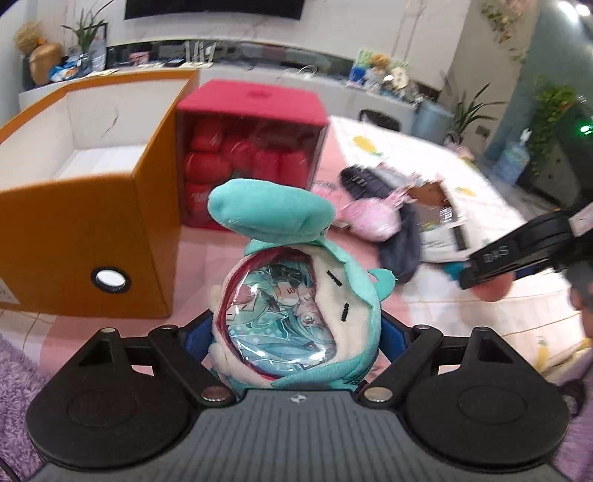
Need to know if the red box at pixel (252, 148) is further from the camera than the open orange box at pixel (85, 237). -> yes
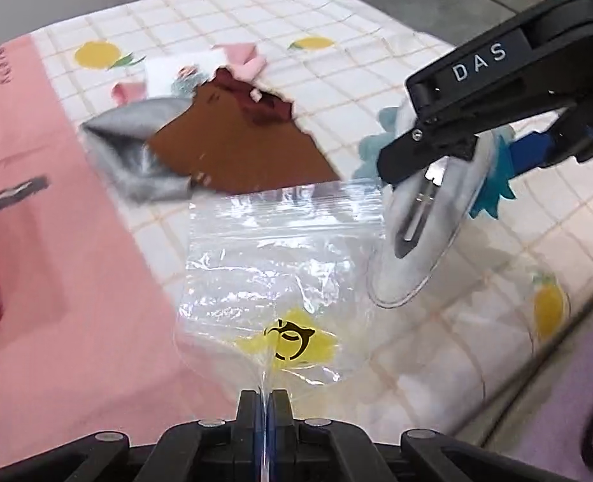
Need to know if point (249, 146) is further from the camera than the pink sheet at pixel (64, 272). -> yes
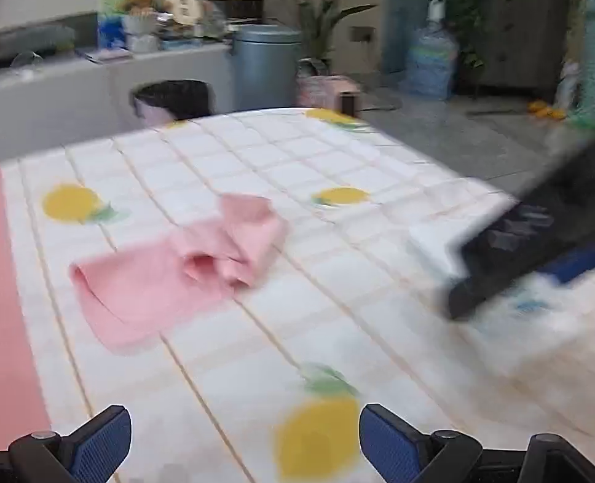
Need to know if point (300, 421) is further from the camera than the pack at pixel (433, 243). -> no
